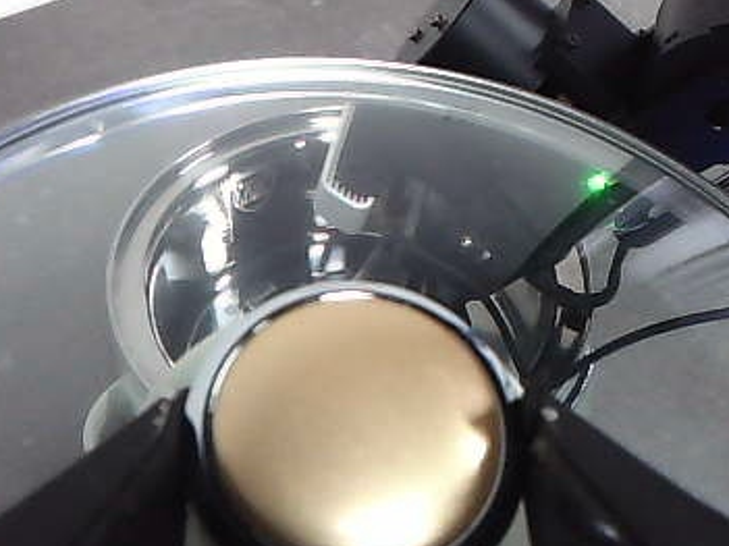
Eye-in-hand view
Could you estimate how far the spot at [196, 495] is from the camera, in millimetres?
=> Approximately 118 millimetres.
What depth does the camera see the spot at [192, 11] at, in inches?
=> Approximately 32.5 inches.
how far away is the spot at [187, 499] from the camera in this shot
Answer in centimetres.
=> Approximately 12.1 centimetres.
